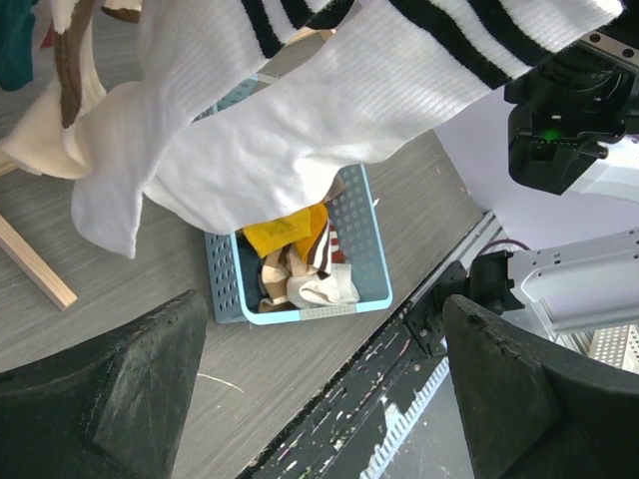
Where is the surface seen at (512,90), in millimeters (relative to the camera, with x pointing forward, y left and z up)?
(370, -168, 130)

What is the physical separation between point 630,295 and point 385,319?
0.517 meters

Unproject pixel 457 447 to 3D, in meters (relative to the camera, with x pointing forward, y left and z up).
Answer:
(0.638, -0.208, -0.313)

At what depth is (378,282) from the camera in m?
0.548

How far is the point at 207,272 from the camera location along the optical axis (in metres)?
0.490

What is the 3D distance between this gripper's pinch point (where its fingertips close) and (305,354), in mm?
404

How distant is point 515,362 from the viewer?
8.7cm

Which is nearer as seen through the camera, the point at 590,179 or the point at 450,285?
the point at 590,179

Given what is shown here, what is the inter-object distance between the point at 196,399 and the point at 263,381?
0.259ft

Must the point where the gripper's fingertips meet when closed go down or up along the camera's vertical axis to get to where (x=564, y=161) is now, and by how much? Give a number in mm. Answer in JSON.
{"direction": "up", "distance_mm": 85}

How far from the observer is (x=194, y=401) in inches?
17.22

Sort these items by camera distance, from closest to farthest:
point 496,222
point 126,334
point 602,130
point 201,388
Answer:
point 126,334 → point 602,130 → point 201,388 → point 496,222

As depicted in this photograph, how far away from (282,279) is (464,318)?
1.320 ft

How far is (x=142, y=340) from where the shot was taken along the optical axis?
98 millimetres

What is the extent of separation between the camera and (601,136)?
1.131ft

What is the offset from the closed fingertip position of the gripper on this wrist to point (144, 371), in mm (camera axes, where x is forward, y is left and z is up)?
(-50, 41, -11)

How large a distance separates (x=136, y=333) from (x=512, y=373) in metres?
0.083

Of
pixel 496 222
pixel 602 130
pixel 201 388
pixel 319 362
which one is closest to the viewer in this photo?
pixel 602 130

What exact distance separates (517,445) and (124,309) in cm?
41.2

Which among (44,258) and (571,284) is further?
(571,284)

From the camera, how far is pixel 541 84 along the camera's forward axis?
32.5cm

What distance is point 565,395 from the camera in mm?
68

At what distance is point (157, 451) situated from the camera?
106 millimetres

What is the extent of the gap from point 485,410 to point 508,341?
0.075ft

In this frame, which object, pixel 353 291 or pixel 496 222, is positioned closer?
pixel 353 291

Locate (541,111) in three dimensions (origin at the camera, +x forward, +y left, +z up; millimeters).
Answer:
(348, -182, 105)

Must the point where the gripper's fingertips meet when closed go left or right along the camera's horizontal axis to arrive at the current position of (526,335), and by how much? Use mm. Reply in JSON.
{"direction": "right", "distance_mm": 46}
